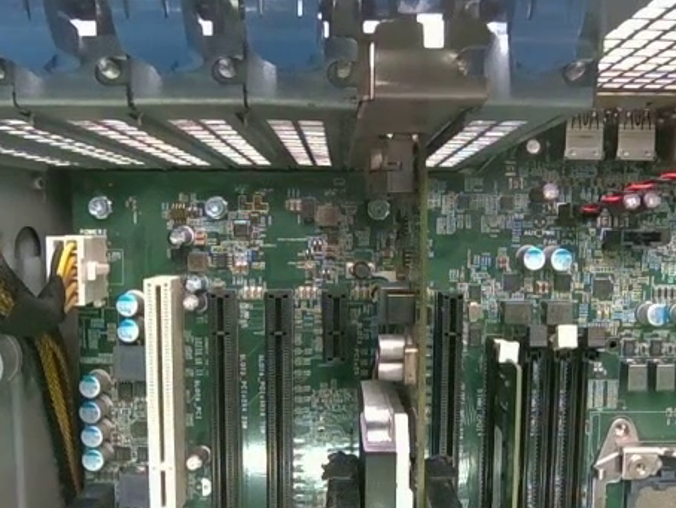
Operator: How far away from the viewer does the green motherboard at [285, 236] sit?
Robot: 21.4 centimeters
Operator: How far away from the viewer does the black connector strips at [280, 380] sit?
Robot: 21.5 centimeters
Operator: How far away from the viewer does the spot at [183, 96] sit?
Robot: 10.6 centimeters
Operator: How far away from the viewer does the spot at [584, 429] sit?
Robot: 21.4 centimeters
